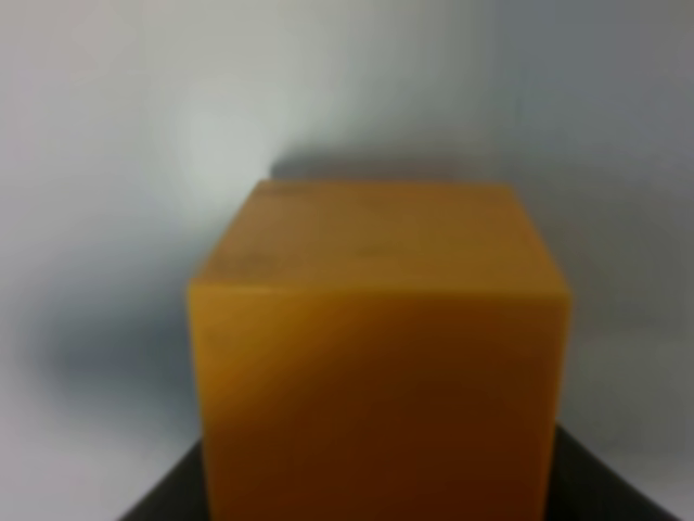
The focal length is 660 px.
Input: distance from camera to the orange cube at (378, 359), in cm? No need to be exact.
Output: About 8 cm
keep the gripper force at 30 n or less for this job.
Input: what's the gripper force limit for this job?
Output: 30 n
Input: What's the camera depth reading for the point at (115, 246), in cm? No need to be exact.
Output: About 12 cm
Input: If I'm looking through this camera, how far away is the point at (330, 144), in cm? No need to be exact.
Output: About 12 cm
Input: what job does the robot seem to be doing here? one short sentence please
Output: it seems to be gripping or handling an orange block.
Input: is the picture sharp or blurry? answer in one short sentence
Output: the picture is blurry.
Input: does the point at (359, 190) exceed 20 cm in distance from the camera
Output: No
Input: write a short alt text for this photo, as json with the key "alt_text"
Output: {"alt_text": "a blurry close-up of an orange block in front of a pale grey surface, with dark gripper parts at the bottom edge"}
